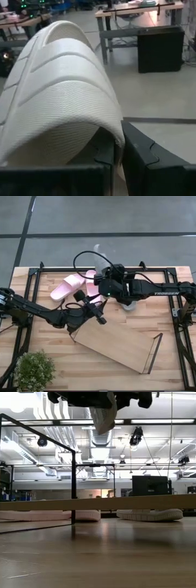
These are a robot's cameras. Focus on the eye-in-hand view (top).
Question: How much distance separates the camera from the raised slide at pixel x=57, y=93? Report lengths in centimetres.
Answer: 8.3

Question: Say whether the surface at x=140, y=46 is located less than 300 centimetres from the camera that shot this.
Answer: Yes

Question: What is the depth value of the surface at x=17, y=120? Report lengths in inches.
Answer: 3.2

